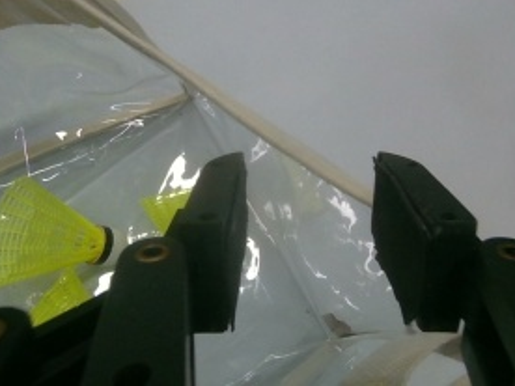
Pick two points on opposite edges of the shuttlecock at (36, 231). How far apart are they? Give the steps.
Real size ≈ 5.8 cm
Edges: (22, 178), (47, 272)
Size in the image = sqrt((47 - 22)^2 + (272 - 178)^2) = 97 px
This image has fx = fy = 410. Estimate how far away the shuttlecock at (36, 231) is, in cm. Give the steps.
Distance from the camera = focal length * real size / size in the image = 410 * 5.8 / 97 = 24.5 cm
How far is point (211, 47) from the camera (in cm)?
39.5
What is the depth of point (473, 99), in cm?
46.3
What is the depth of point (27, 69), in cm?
32.3
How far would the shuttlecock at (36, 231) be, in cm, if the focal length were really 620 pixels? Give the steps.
Distance from the camera = focal length * real size / size in the image = 620 * 5.8 / 97 = 37.1 cm
